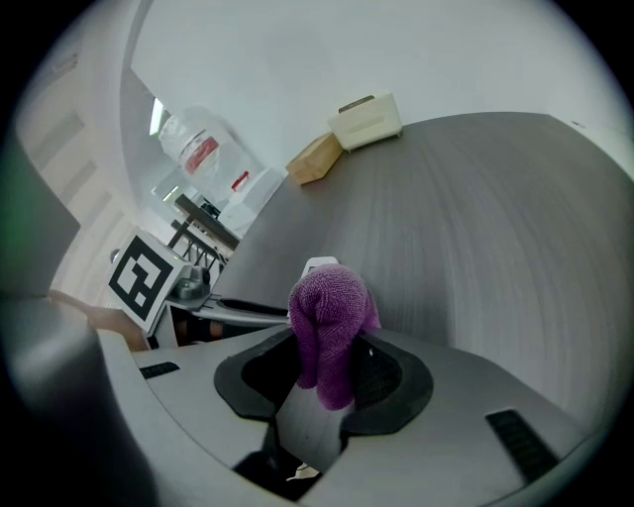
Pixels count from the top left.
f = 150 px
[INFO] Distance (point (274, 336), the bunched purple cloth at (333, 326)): 1.4 inches.
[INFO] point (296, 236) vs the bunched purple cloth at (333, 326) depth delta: 9.3 inches.
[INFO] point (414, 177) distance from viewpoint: 9.1 inches.
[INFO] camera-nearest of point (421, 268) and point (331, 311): Point (331, 311).
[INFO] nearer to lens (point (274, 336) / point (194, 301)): Point (274, 336).
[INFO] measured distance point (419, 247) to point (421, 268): 1.2 inches.
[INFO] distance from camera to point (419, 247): 6.3 inches.
